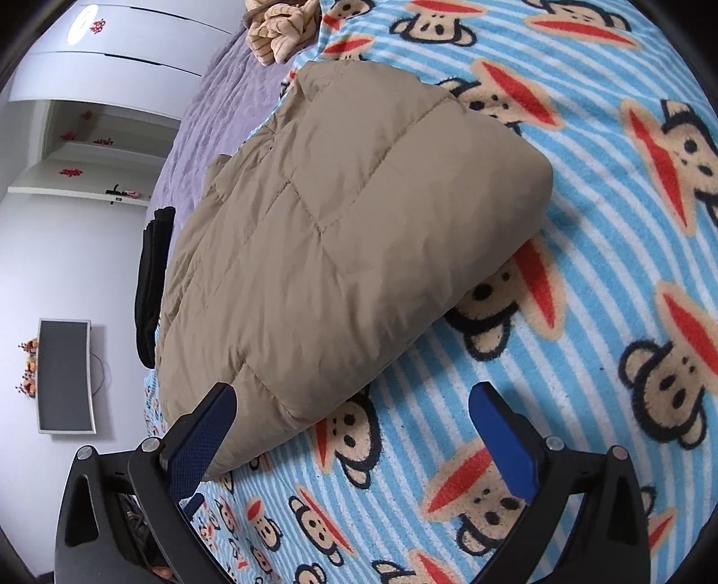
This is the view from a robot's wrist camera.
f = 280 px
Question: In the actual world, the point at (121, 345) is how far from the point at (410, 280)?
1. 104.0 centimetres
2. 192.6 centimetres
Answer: 2.

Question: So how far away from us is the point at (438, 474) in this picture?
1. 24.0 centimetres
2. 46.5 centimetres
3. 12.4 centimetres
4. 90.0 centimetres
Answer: 3.

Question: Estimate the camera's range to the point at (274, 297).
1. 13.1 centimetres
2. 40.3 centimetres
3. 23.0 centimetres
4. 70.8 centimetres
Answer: 1.

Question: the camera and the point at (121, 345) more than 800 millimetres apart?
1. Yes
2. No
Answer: 1.

